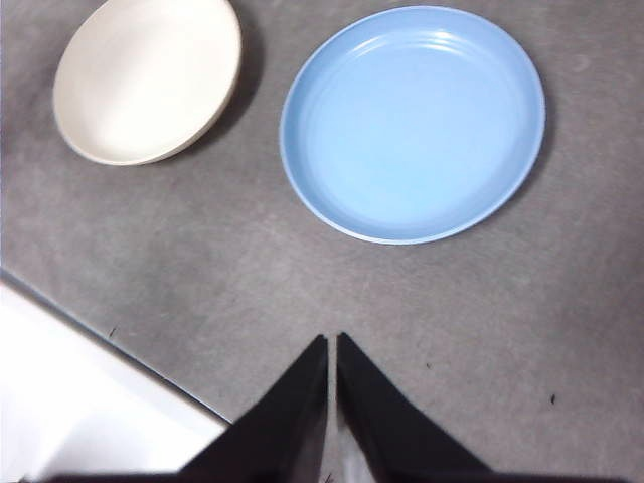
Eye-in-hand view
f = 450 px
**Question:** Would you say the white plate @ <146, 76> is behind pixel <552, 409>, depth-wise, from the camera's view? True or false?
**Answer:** True

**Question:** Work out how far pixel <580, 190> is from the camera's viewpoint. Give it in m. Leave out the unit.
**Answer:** 0.329

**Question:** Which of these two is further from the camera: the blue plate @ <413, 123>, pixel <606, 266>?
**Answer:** blue plate @ <413, 123>

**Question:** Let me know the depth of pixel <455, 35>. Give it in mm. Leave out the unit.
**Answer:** 372

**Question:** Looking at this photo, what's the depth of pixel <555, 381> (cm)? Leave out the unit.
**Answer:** 30.2

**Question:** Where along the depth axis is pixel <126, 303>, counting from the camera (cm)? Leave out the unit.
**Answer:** 39.8

